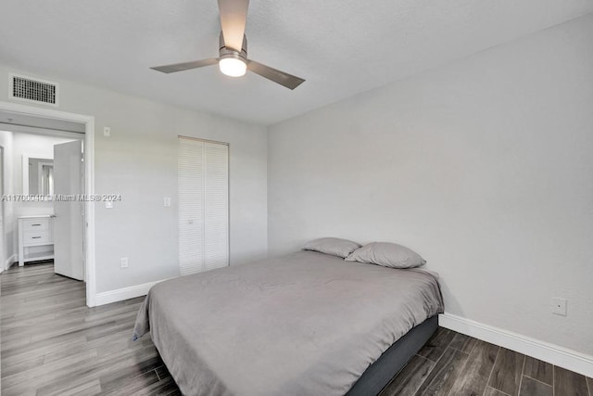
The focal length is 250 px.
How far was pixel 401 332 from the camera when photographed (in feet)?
5.07

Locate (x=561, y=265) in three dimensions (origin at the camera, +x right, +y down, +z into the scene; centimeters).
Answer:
(193, 49, 178)

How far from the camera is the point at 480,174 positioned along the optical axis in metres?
2.13

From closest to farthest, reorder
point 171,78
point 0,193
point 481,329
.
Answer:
1. point 481,329
2. point 171,78
3. point 0,193

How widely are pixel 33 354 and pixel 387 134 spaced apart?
3711 millimetres

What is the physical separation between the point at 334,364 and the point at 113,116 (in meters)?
3.41

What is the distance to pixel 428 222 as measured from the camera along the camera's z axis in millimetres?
2422

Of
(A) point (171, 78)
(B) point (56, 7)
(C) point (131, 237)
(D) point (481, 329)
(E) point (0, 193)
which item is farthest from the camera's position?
(E) point (0, 193)

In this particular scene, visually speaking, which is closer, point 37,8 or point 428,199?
point 37,8

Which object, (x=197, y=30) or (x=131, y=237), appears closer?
(x=197, y=30)

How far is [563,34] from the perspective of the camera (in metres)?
1.78

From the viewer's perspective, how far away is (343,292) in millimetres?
1771

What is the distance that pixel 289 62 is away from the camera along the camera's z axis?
88.1 inches

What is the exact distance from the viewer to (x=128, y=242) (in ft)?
9.90

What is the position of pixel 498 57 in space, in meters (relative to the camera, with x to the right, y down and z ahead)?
(1.68, -1.16, 2.03)

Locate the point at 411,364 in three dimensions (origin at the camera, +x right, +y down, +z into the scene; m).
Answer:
(0.85, 1.23, 1.82)

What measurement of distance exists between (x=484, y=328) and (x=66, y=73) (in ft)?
15.0

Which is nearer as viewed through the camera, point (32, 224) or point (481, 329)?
point (481, 329)

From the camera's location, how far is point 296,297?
1.71 metres

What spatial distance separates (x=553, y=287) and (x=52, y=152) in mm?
7396

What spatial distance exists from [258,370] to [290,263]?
5.00ft

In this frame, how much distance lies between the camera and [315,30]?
1813 mm

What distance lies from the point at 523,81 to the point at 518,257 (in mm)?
1388
